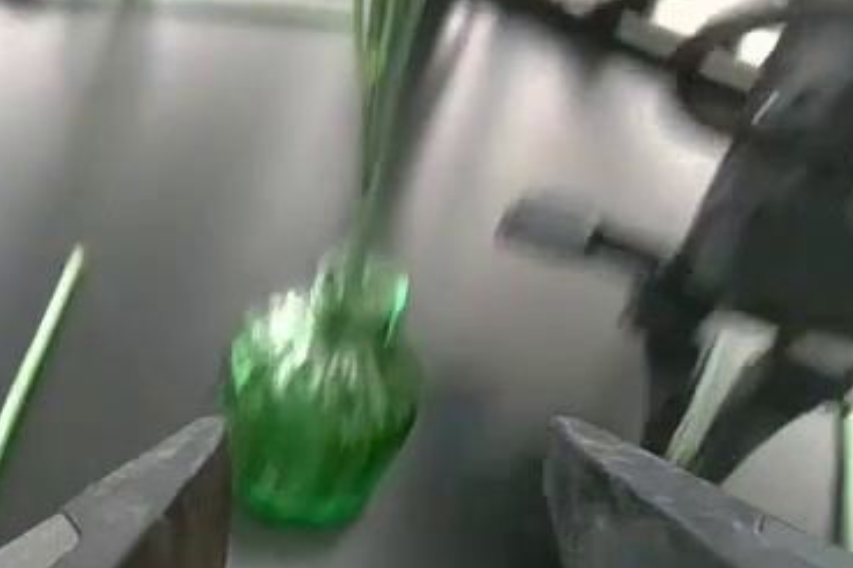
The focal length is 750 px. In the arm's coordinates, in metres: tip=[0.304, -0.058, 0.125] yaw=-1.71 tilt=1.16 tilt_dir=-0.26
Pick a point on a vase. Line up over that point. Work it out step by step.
Vase: at (323, 404)
Where the gripper would land: below the picture
Error right in the picture ≈ 0.010 m
Error up in the picture ≈ 0.075 m
Picture right, in the arm's axes = (cos(yaw), sin(yaw)) = (cos(-1.71), sin(-1.71)) = (-0.139, -0.990)
Picture up, in the arm's axes = (-sin(yaw), cos(yaw)) = (0.990, -0.139)
Move = error right · picture right + error up · picture up = 0.010 · (-0.139, -0.990) + 0.075 · (0.990, -0.139) = (0.073, -0.020) m
New position = tip + move = (0.304, -0.058) + (0.073, -0.020) = (0.377, -0.078) m
Distance to move = √(0.073² + (-0.020)²) = 0.076 m
Lined up to begin with (within 0.02 m)? 0.076 ≥ 0.02, so no
